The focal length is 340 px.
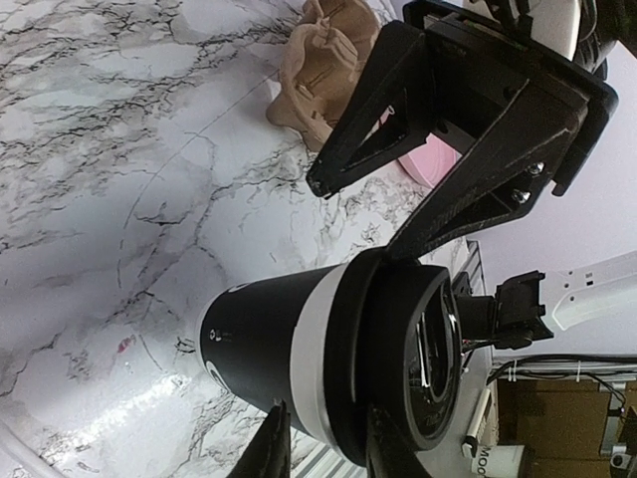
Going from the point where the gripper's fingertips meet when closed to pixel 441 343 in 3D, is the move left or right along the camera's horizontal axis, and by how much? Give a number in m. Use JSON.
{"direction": "right", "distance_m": 0.042}

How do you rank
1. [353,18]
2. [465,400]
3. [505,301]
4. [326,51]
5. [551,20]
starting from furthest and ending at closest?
1. [465,400]
2. [505,301]
3. [353,18]
4. [326,51]
5. [551,20]

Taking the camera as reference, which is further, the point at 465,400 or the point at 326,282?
the point at 465,400

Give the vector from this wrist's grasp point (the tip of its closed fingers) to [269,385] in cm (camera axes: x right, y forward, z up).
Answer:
(-2.2, 2.6, 0.0)

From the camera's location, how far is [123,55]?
15.1 centimetres

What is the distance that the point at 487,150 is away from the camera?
96 millimetres

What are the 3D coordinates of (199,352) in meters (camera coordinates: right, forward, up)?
(-0.071, 0.175, -0.060)

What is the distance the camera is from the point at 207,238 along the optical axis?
18.9 cm

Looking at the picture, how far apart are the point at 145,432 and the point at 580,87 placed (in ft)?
0.818

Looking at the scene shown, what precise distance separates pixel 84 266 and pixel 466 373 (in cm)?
54.6

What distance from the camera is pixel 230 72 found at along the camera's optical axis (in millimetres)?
211

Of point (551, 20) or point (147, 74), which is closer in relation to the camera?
point (551, 20)

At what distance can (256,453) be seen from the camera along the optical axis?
0.066 meters

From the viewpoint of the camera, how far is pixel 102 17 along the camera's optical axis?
13.8 cm

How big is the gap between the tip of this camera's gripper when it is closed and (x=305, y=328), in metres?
0.031

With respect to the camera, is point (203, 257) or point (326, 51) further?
point (326, 51)

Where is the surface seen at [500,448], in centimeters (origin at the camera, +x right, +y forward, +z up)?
(35.3, 53.1, -40.8)

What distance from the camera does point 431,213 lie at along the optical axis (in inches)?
4.07

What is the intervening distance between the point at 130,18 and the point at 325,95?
172mm

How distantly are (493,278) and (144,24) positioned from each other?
67.6 cm

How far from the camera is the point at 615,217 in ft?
1.420

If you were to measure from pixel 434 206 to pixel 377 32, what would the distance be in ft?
0.943

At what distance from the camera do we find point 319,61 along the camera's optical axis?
24.4 cm

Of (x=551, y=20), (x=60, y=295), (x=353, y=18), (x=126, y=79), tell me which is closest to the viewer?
(x=551, y=20)

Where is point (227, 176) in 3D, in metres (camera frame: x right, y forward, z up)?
(-0.062, 0.203, 0.043)

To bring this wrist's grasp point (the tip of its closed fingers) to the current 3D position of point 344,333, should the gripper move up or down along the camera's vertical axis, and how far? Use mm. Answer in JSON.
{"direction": "up", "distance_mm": 28}

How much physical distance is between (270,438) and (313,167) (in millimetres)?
96
